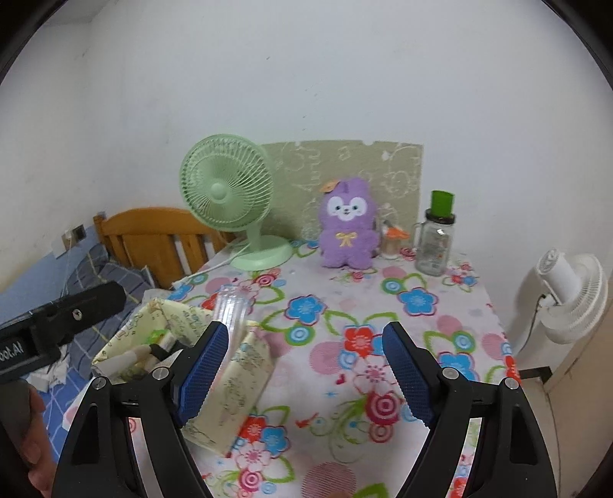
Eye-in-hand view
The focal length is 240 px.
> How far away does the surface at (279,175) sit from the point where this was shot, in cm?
62.1 centimeters
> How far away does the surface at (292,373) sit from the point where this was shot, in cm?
31.1 centimeters
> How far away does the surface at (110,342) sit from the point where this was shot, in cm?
22.9 centimeters
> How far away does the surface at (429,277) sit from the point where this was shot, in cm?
48.0 centimeters
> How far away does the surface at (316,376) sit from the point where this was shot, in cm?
30.4 centimeters
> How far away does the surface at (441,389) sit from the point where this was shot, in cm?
6.7 centimeters
